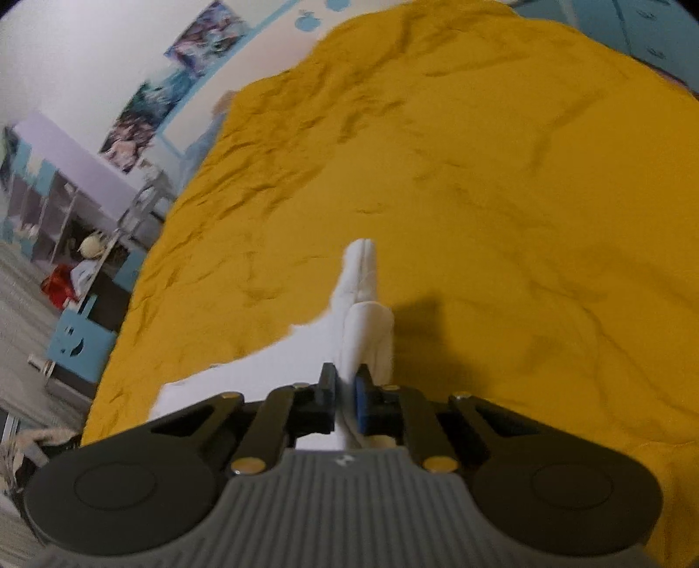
Q1. What distance is pixel 313,110 from the camera at, in cm? Just the number.
A1. 81.9

Q2. What distance is pixel 504,227 from the camera at, in cm? Just the number.
A2. 22.9

Q3. What distance is pixel 423,352 from the camera at, in cm? Just the number.
A3. 22.0

